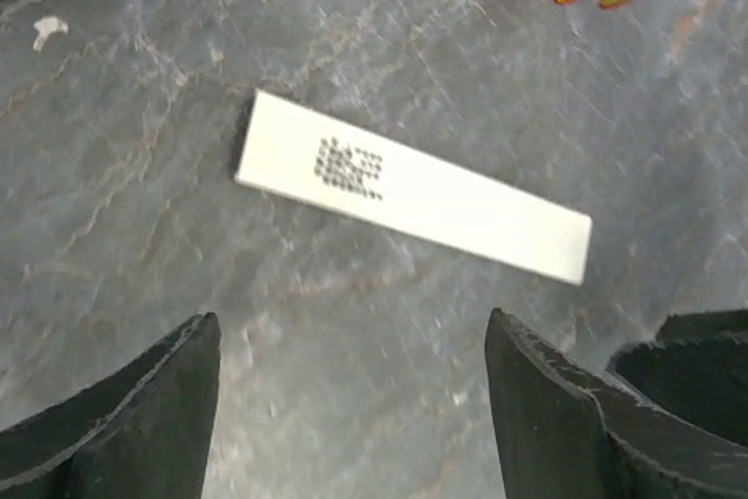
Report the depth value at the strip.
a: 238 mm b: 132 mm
a
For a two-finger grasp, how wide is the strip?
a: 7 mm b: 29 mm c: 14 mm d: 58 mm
b
